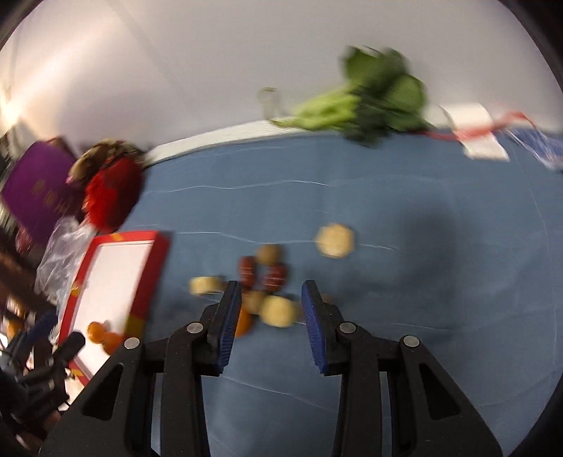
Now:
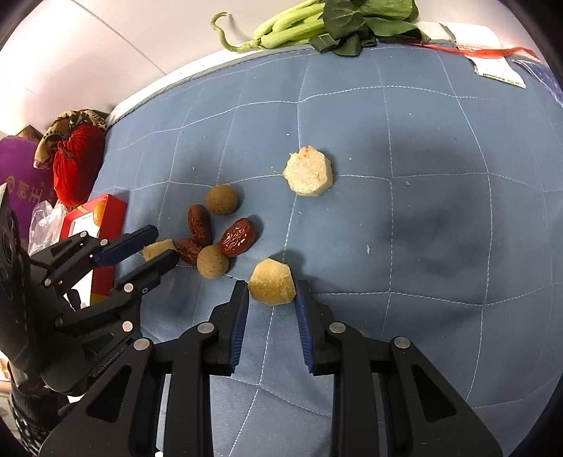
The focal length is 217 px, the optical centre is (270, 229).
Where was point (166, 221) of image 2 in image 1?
[214, 265]
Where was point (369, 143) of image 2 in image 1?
[379, 222]
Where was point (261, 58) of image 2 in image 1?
[300, 138]
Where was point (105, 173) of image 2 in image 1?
[143, 209]
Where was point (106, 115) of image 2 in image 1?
[144, 152]
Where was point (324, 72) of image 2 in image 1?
[349, 160]
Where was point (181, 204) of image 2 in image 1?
[228, 254]
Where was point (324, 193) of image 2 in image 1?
[345, 257]
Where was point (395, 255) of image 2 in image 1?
[392, 299]
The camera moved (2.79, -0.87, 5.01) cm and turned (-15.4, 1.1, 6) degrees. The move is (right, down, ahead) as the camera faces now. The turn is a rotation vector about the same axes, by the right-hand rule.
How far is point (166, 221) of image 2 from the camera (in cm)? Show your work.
Match in image 1: (214, 265)
Lens distortion: too large to triangulate
Estimated depth ≈ 18.0 cm
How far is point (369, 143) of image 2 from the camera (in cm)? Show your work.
Match in image 1: (379, 222)
Lens distortion: too large to triangulate
Estimated depth ≈ 11.8 cm
